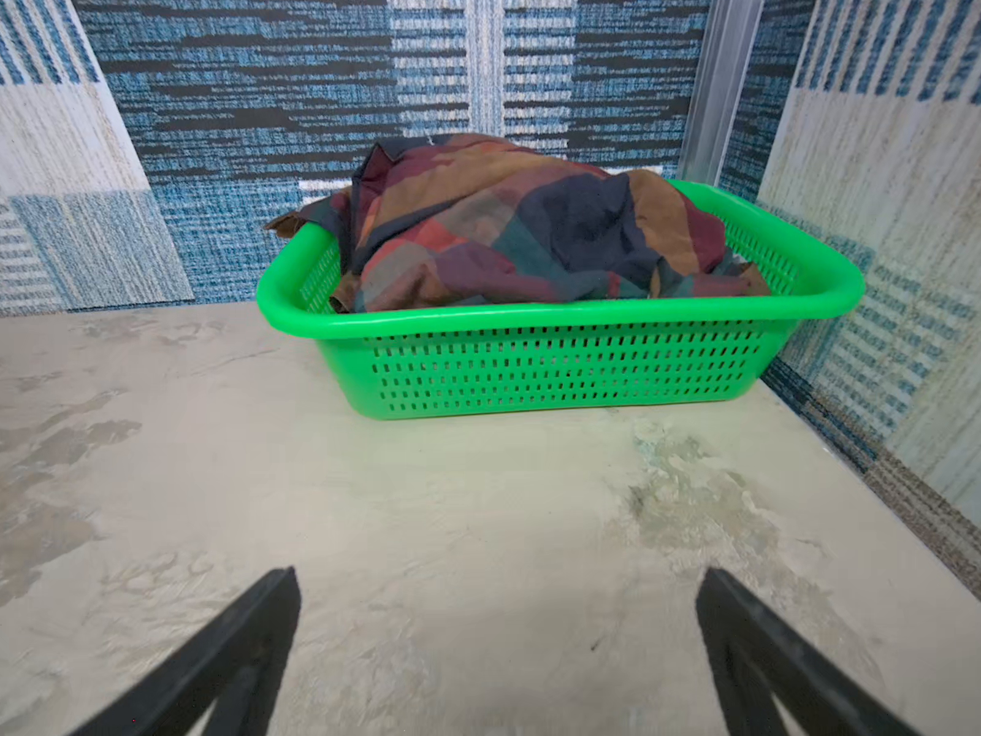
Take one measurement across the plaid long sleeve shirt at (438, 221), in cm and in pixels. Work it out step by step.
Physical span ≈ 33.0 cm
Edge pixels: (268, 229), (703, 211)
Span in the image = sqrt((703 - 268)^2 + (229 - 211)^2) = 435 px
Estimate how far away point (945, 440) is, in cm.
24.4
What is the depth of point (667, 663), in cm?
17.9
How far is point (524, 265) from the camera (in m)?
0.24
